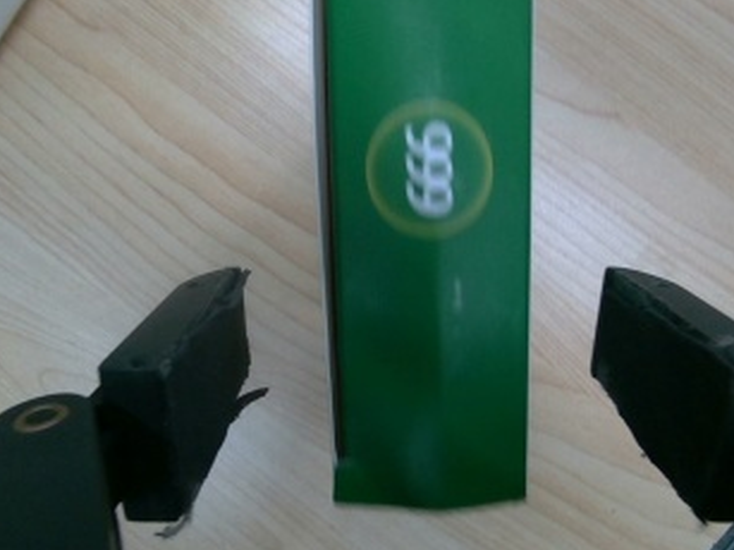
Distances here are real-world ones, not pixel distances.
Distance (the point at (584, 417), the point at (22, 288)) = 238 millimetres
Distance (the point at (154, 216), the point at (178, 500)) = 159 millimetres
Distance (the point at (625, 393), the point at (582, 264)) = 127 millimetres
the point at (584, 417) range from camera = 216 millimetres
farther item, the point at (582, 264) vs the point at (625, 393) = the point at (582, 264)
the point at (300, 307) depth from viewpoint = 213 millimetres
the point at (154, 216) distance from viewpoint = 210 millimetres
